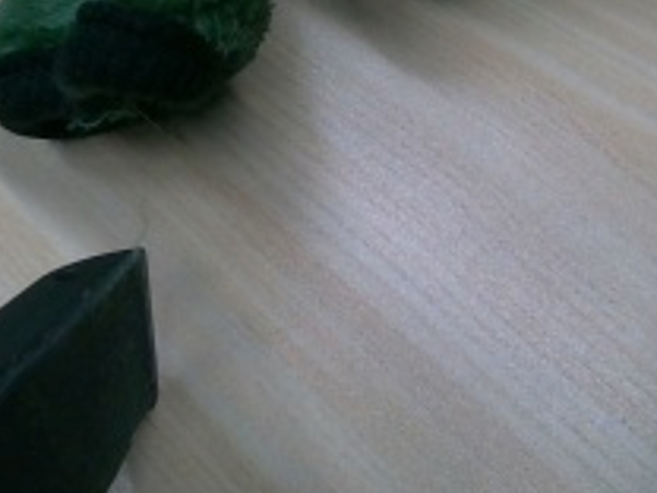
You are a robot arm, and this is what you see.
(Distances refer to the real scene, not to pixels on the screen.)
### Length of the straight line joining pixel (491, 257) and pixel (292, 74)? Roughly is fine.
5 cm

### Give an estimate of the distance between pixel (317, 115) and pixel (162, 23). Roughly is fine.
3 cm

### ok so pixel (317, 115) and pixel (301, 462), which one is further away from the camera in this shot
Pixel (317, 115)

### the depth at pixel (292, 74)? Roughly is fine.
13 cm

